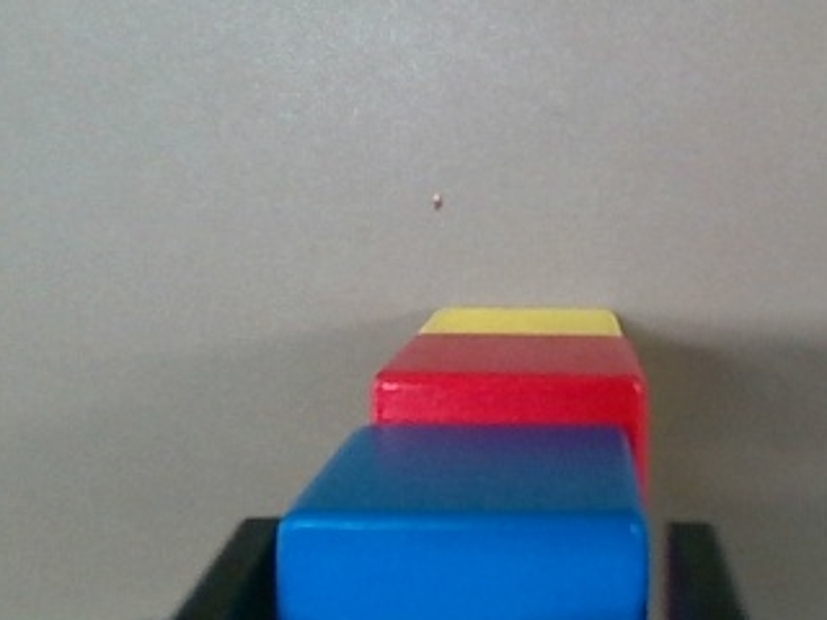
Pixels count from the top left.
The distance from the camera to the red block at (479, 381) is 180 mm.
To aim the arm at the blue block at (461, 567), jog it 1 mm left and 16 mm up.
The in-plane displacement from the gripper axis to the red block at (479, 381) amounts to 2 mm left and 27 mm up.
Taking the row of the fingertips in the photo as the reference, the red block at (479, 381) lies above it.
